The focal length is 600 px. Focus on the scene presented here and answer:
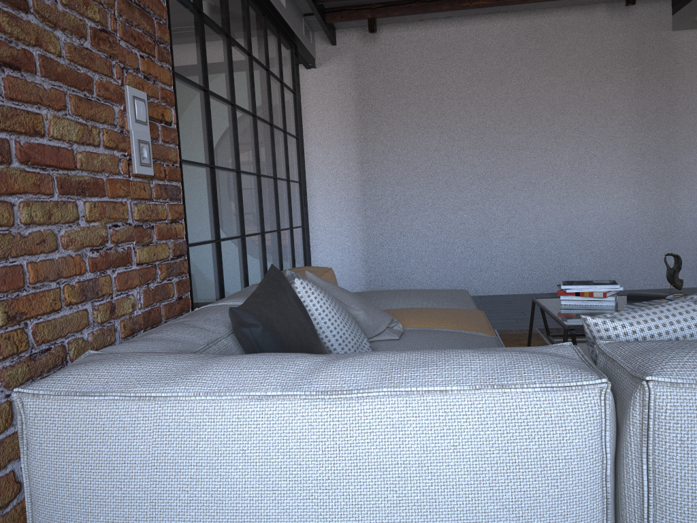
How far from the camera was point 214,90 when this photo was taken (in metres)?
3.13

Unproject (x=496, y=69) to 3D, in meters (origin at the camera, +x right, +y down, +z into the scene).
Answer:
(1.44, -1.90, 5.85)

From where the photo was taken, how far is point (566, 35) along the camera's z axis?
574 cm

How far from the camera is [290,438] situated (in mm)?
997

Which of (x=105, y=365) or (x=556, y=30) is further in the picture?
(x=556, y=30)

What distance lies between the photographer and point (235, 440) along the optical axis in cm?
101

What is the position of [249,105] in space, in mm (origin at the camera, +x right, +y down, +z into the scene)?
(-617, -997, 3757)

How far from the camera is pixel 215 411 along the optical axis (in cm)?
102

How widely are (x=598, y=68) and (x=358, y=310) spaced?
4.70 metres

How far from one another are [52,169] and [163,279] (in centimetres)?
63

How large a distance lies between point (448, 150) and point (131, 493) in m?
5.37

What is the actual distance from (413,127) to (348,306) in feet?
13.4

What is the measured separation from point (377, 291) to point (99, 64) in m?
2.50

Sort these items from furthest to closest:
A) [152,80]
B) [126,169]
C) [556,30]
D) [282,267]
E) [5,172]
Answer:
[556,30] > [282,267] > [152,80] > [126,169] > [5,172]

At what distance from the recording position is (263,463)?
1.00m

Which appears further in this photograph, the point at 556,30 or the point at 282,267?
the point at 556,30

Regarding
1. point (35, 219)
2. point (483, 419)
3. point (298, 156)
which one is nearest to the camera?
point (483, 419)

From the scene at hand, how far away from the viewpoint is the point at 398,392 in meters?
0.99

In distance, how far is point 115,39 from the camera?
172 centimetres

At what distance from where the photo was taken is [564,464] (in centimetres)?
94

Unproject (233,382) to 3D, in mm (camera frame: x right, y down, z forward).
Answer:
(-203, 205, 1059)

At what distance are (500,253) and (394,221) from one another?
3.63 ft

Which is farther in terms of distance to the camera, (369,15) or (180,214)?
(369,15)
